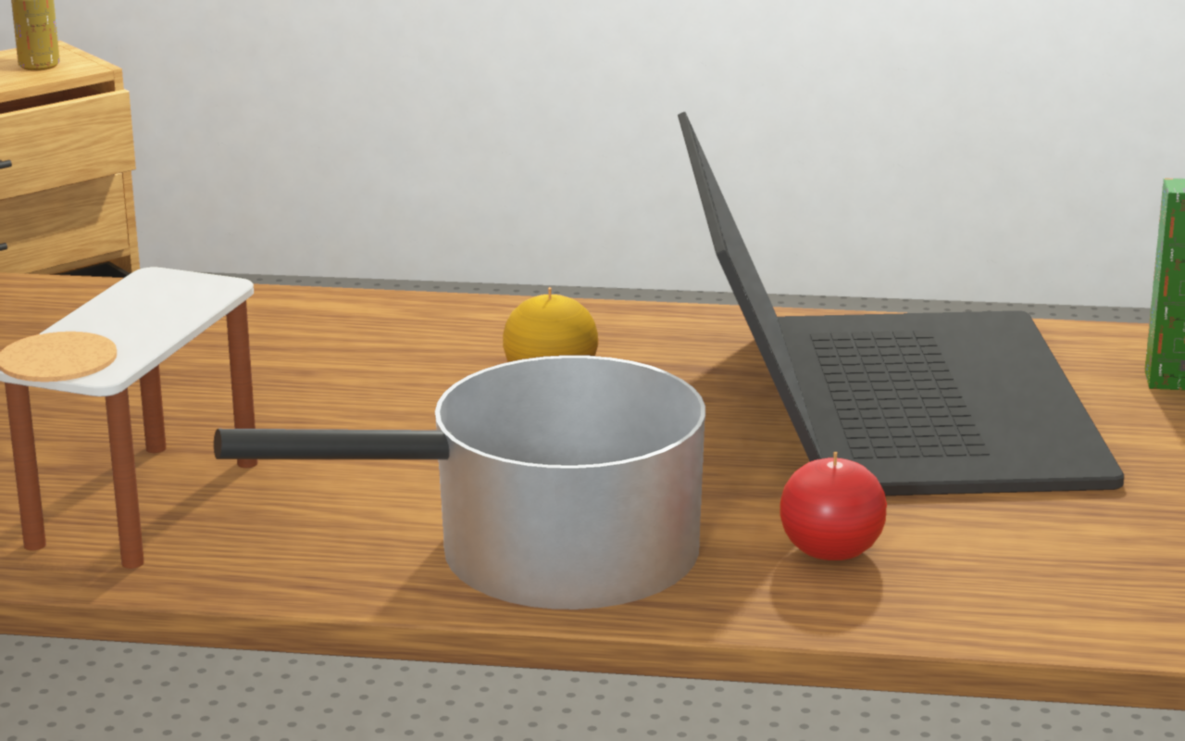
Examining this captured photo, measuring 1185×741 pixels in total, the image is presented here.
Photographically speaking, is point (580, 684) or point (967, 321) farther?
point (580, 684)

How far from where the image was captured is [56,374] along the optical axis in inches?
65.30

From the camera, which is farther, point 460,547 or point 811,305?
point 811,305

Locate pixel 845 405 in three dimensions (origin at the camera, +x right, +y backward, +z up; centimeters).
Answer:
(21.5, -195.3, -3.0)

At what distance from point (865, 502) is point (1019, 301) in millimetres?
2925

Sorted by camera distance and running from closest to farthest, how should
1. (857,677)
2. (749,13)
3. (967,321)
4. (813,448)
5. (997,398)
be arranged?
(857,677) < (813,448) < (997,398) < (967,321) < (749,13)

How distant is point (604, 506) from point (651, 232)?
296.4 centimetres

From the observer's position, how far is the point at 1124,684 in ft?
5.19

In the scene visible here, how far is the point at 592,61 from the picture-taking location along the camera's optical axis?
14.571ft

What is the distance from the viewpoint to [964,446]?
6.164ft

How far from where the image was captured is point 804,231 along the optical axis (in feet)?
14.85

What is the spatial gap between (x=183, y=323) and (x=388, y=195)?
286.3cm

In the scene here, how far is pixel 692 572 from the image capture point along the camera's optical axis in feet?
5.61

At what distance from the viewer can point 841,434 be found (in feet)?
6.24

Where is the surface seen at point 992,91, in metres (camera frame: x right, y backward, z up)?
(0.762, -4.372, 0.531)

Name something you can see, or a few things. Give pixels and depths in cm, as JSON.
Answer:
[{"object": "laptop", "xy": [916, 386], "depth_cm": 198.8}, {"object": "pot", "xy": [545, 508], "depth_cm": 162.7}]

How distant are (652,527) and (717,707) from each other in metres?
1.56

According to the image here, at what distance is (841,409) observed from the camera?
1.95m
